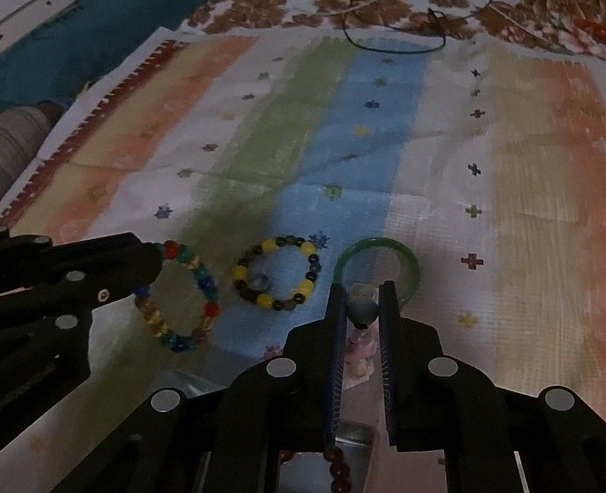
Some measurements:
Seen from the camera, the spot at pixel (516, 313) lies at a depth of 0.262 metres.
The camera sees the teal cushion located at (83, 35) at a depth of 0.637 metres.
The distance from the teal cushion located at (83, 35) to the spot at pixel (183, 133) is 0.469 metres.
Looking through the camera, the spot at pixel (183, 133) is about 0.500 metres away.
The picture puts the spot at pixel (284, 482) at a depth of 0.221 metres.
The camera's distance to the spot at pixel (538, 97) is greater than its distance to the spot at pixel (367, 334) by 0.298 metres.
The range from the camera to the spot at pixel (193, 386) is 0.274 metres.
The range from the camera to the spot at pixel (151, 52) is 0.726 metres.
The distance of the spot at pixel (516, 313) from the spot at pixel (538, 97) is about 0.356 metres.
